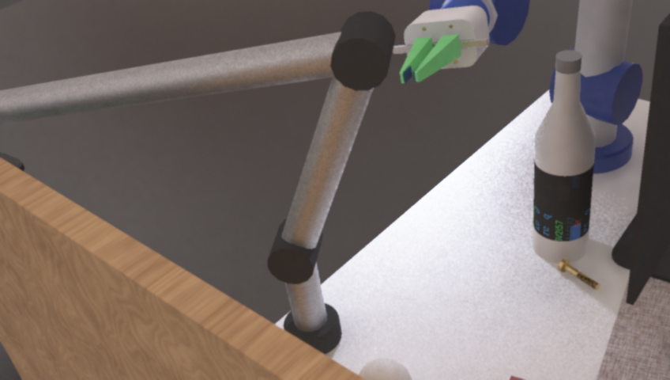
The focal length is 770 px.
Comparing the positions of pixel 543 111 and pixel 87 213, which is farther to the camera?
pixel 543 111

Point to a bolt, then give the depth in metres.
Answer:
(579, 275), 1.029 metres

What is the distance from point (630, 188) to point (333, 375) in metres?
0.985

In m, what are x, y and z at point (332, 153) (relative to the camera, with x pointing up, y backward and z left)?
(0.039, -0.809, 0.003)

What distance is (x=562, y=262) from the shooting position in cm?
104.6

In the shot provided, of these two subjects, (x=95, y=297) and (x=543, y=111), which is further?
(x=543, y=111)

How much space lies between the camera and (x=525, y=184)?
48.28 inches

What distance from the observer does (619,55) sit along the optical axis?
3.732 feet

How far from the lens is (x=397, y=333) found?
100.6cm

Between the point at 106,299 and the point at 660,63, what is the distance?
0.517m

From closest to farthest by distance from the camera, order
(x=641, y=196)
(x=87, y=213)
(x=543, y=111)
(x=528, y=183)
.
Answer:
(x=87, y=213) → (x=641, y=196) → (x=528, y=183) → (x=543, y=111)

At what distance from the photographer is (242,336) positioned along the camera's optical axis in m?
0.338

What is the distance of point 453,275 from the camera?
1.080 metres

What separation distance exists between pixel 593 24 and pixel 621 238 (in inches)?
12.32

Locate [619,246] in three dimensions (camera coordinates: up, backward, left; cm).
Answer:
(-7.9, -106.5, -39.6)

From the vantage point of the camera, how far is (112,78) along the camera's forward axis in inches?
34.60

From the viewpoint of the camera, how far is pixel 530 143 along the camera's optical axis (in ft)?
4.323

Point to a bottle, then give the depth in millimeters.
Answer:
[563, 169], 978 millimeters

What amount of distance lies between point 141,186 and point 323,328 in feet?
6.529
